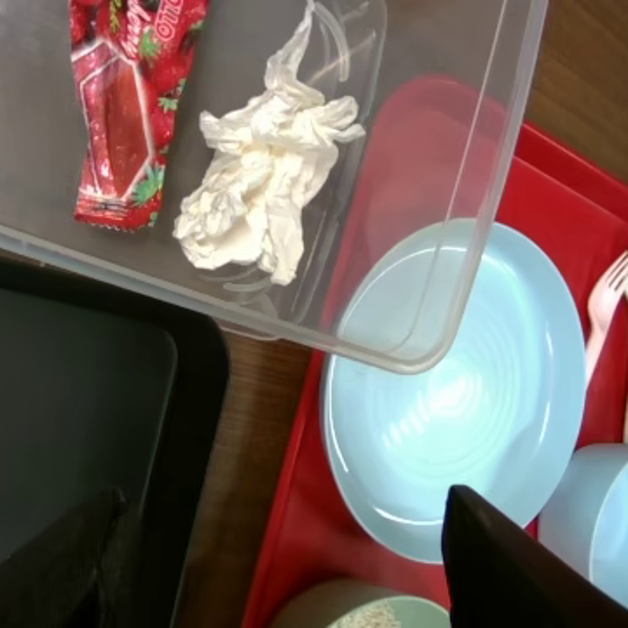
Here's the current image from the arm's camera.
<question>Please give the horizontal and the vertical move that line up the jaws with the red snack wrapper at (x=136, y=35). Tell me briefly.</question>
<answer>It needs 0.060 metres left and 0.074 metres up.</answer>
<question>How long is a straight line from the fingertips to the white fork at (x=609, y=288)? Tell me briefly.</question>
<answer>Estimated at 0.355 metres.</answer>
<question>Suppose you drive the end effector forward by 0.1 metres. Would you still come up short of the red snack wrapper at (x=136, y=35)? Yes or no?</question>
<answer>yes</answer>
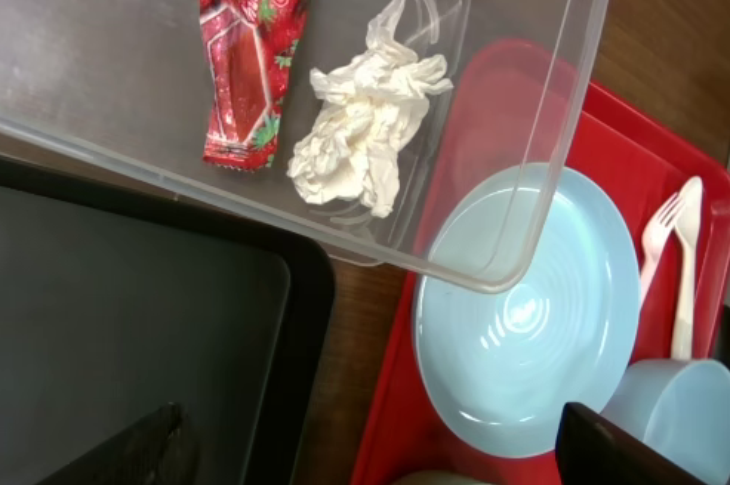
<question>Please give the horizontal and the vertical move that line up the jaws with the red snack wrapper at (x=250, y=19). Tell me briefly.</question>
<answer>It needs 0.057 metres left and 0.074 metres up.</answer>
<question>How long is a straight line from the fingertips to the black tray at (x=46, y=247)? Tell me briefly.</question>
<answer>Estimated at 0.177 metres.</answer>
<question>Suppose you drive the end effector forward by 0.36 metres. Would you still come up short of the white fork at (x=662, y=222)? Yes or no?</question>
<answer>no</answer>
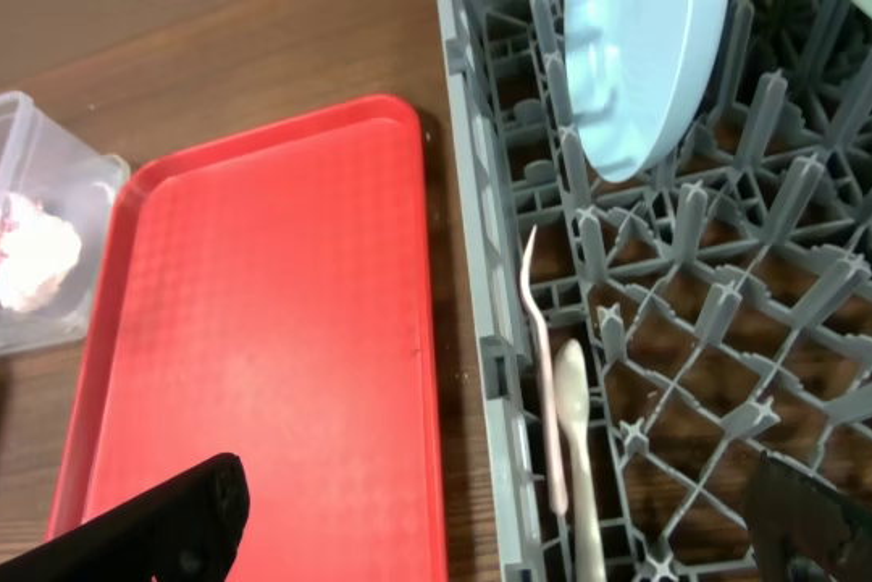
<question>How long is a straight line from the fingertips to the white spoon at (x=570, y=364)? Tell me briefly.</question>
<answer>Estimated at 0.201 metres.</answer>
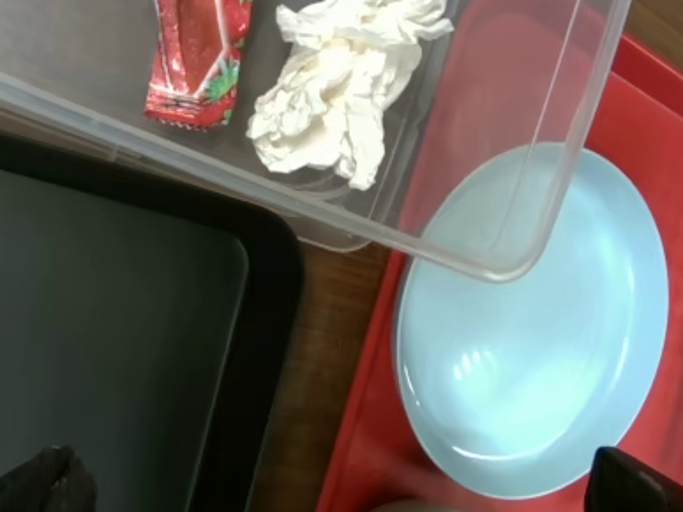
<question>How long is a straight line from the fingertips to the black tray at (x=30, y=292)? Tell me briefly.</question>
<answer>Estimated at 0.163 metres.</answer>
